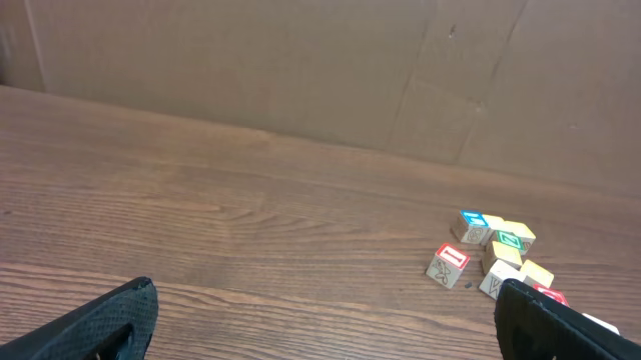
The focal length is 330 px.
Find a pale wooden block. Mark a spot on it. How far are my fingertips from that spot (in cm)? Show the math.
Where the fingertips would meet: pixel (318, 295), depth ~ 9.5 cm
Pale wooden block: pixel (451, 259), depth ~ 34.1 cm
Forward = object depth - fingertip depth = 34.1 - 9.5 = 24.6 cm
Right of the fingertips ~ 13.7 cm
Down from the fingertips ~ 4.9 cm
Total distance = sqrt(forward**2 + right**2 + down**2) = sqrt(24.6**2 + 13.7**2 + 4.9**2) = 28.6 cm
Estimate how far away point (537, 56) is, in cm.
55.4
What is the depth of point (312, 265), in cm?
33.7
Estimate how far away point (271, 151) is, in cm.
54.4
